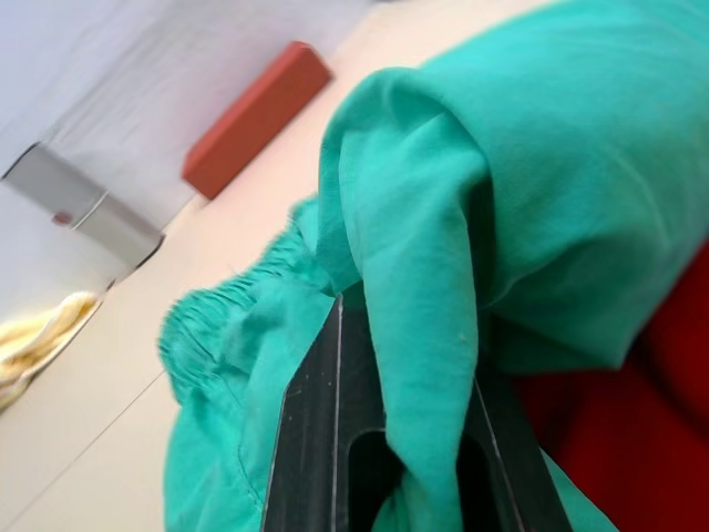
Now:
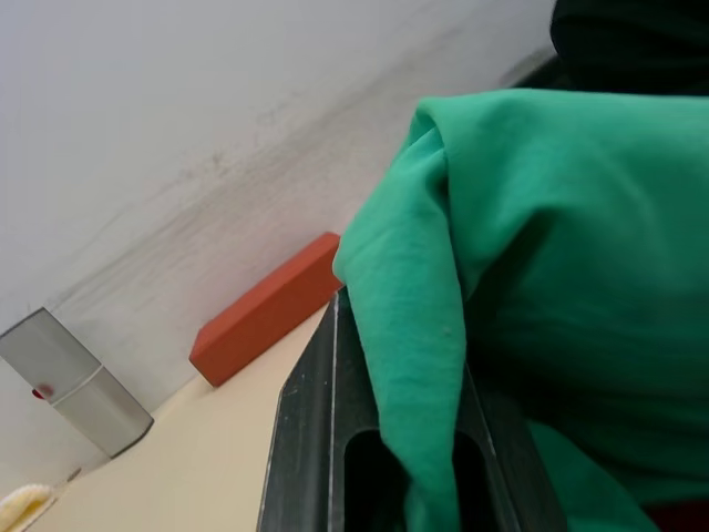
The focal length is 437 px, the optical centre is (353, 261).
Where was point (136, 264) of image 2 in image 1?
[112, 93]
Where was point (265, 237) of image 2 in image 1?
[233, 53]
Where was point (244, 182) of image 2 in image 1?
out of view
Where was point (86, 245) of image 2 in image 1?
[58, 77]
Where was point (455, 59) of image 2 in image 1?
out of view
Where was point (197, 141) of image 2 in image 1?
out of view
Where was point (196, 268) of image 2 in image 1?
[172, 92]
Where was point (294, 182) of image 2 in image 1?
out of view
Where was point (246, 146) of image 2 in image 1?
out of view
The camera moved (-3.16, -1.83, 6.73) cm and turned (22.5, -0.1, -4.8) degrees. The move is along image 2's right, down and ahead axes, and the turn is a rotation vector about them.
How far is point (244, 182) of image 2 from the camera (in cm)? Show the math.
Same point in image 1: out of view, so can't triangulate
Depth ≈ 69.0 cm
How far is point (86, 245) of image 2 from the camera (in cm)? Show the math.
Same point in image 1: (58, 77)
Lens distortion: small
Without the rotation = (58, 77) rotated by (-22.5, 0.1, 4.8) degrees = (93, 237)
Shift in y = 237 − 245 = -8 px, too small to triangulate
Depth ≈ 61.8 cm
